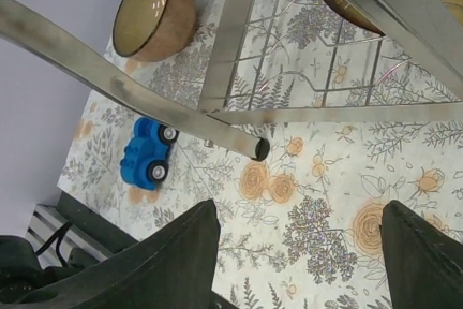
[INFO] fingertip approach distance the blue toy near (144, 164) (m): 0.25
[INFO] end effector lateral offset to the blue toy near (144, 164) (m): left: 0.18
